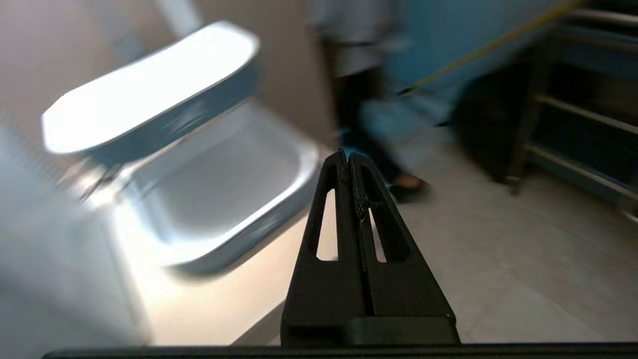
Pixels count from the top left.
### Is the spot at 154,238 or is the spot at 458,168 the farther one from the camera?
Of the spot at 154,238 and the spot at 458,168, the one with the larger depth is the spot at 458,168.

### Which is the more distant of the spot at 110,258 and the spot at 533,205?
Depth comparison of the spot at 110,258 and the spot at 533,205: the farther is the spot at 533,205.

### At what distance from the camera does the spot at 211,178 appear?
The camera is separated from the spot at 211,178 by 29.8 inches.

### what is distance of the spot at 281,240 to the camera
Seen from the camera, the spot at 281,240 lies at a depth of 23.5 inches.

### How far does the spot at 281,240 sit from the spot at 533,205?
Straight-line distance, the spot at 533,205 to the spot at 281,240: 59.5 inches.

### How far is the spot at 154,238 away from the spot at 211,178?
Measured in 3D, the distance from the spot at 154,238 to the spot at 211,178 is 7.4 inches.

